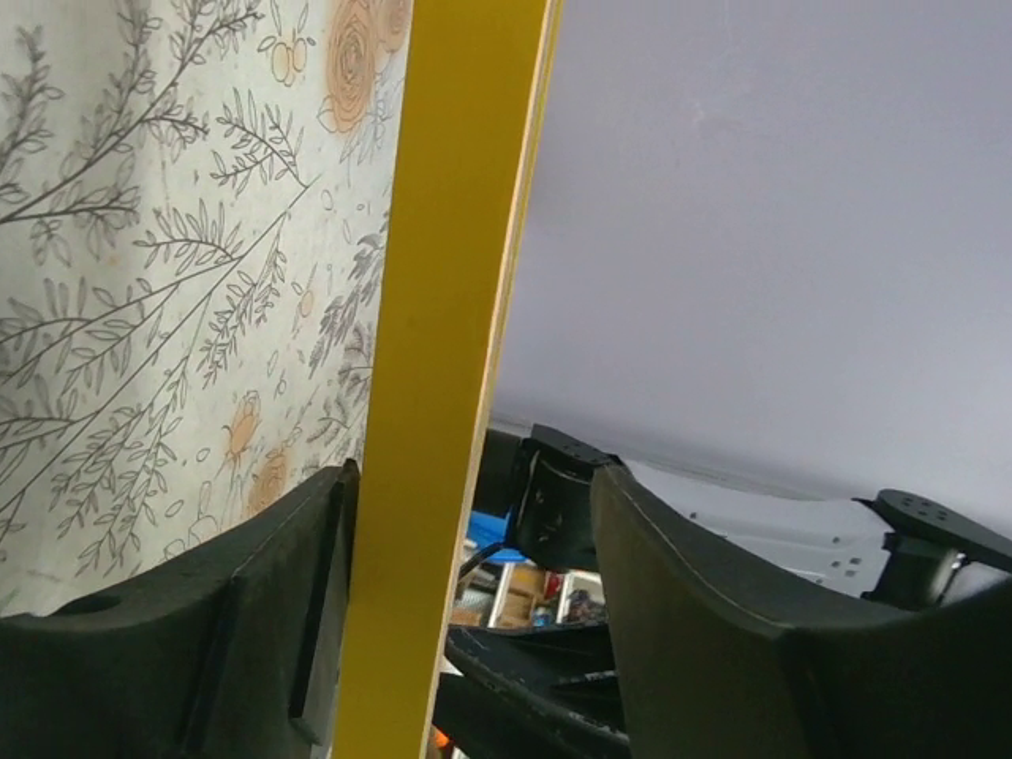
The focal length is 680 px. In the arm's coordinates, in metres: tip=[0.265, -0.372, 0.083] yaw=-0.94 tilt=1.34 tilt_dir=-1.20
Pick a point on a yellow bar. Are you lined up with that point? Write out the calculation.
Yellow bar: at (483, 40)
Going straight down, the gripper lands at: (171, 399)
Gap right in the image ≈ 0.036 m
Gap up in the image ≈ 0.079 m
Image right, in the arm's axes = (cos(yaw), sin(yaw)) = (cos(-0.94), sin(-0.94)) = (0.590, -0.808)
Image up, in the arm's axes = (-sin(yaw), cos(yaw)) = (0.808, 0.590)
Move = gap right · image right + gap up · image up = 0.036 · (0.590, -0.808) + 0.079 · (0.808, 0.590) = (0.085, 0.018) m
Goal = tip + move = (0.265, -0.372) + (0.085, 0.018) = (0.350, -0.354) m
Distance to move = √(0.085² + 0.018²) = 0.087 m
Lined up (within 0.02 m)? 0.087 ≥ 0.02, so no
